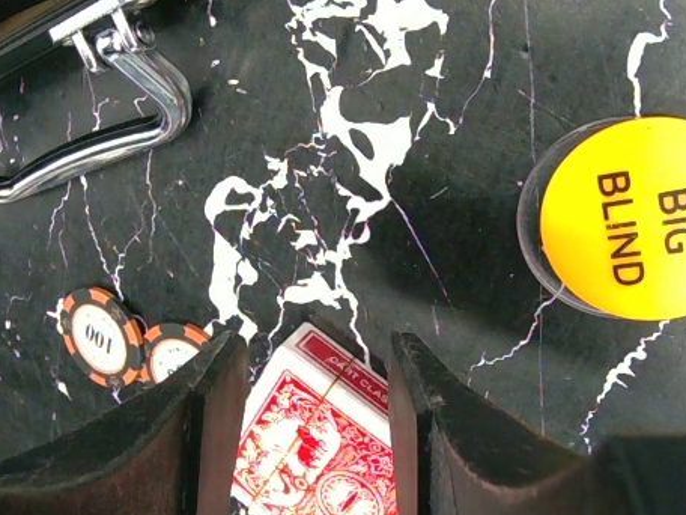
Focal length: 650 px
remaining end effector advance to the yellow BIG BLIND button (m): 0.023
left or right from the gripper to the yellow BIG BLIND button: right
